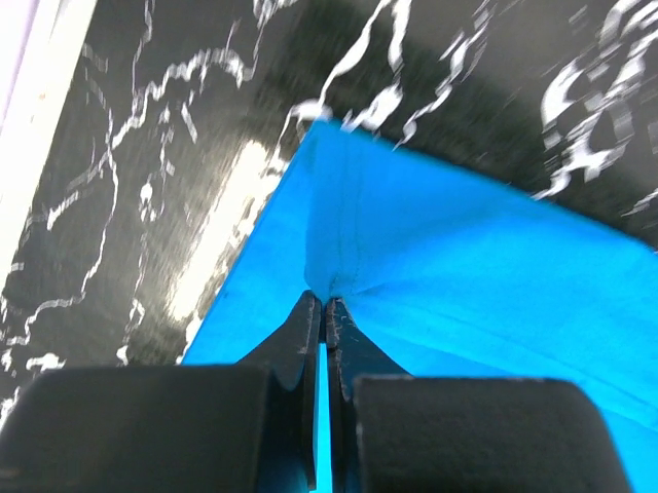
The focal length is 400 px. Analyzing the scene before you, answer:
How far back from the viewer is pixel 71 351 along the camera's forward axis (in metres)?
0.246

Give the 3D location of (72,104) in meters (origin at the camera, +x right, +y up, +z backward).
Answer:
(-0.130, 0.074, -0.200)

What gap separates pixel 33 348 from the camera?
0.805 ft

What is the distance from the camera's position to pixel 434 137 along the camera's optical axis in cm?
20.5

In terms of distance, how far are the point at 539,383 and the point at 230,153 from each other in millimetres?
198

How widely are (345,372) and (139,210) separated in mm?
184

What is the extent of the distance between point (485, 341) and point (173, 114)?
20.4cm

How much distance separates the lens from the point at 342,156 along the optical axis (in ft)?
0.661

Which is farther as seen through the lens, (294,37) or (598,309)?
(598,309)

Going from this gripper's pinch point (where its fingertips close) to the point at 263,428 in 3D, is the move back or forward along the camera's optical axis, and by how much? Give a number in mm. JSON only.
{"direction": "back", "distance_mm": 115}

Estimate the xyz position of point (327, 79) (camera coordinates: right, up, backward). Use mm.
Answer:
(-1, 84, -197)

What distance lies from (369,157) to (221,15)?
9.7 cm

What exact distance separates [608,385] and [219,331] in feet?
0.776

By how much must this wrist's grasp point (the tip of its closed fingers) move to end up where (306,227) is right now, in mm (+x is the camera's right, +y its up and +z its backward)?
(-10, 31, -56)

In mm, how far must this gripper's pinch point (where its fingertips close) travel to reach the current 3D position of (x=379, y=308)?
66

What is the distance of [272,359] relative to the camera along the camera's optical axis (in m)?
0.082

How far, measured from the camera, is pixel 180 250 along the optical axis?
22.5cm

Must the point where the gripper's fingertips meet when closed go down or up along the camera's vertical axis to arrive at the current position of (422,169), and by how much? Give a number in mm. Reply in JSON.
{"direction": "up", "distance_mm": 60}

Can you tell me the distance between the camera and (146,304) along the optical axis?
9.28 inches

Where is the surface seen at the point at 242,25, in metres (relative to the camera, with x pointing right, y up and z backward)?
(-0.042, 0.107, -0.189)

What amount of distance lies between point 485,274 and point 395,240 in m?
0.052

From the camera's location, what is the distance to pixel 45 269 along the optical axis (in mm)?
229

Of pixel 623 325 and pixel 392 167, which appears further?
pixel 623 325

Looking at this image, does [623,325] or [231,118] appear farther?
[623,325]

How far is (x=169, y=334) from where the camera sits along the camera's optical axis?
242 millimetres
